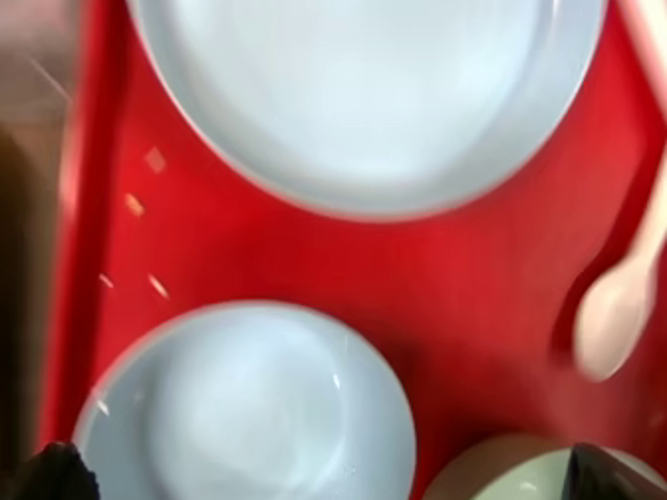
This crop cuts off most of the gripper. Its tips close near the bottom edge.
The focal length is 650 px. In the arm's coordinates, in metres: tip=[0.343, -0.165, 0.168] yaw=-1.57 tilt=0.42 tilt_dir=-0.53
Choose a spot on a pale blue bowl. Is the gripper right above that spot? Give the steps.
Pale blue bowl: at (243, 437)
Going straight down, the gripper lands at: (235, 294)
Gap right in the picture: about 0.003 m
Gap up in the picture: about -0.061 m
Picture right, in the arm's axes = (cos(yaw), sin(yaw)) = (cos(-1.57), sin(-1.57)) = (0.001, -1.000)
Picture up, in the arm's axes = (-sin(yaw), cos(yaw)) = (1.000, 0.001)
Move = gap right * picture right + gap up * picture up = 0.003 * (0.001, -1.000) + (-0.061) * (1.000, 0.001) = (-0.061, -0.003) m
New position = tip + move = (0.343, -0.165) + (-0.061, -0.003) = (0.282, -0.168) m
Length of the move = sqrt((-0.061)^2 + (-0.003)^2) = 0.061 m
Lined up (within 0.02 m)? 0.061 >= 0.02, so no
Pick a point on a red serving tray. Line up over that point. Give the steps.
Red serving tray: at (455, 286)
Going straight down, the gripper lands at: (235, 294)
Gap right in the picture: about 0.096 m
Gap up in the picture: about 0.001 m
Picture right, in the arm's axes = (cos(yaw), sin(yaw)) = (cos(-1.57), sin(-1.57)) = (0.001, -1.000)
Picture up, in the arm's axes = (-sin(yaw), cos(yaw)) = (1.000, 0.001)
Move = gap right * picture right + gap up * picture up = 0.096 * (0.001, -1.000) + 0.001 * (1.000, 0.001) = (0.001, -0.096) m
New position = tip + move = (0.343, -0.165) + (0.001, -0.096) = (0.344, -0.261) m
Length of the move = sqrt(0.001^2 + (-0.096)^2) = 0.096 m
Lined up to begin with (within 0.02 m)? 0.096 >= 0.02, so no
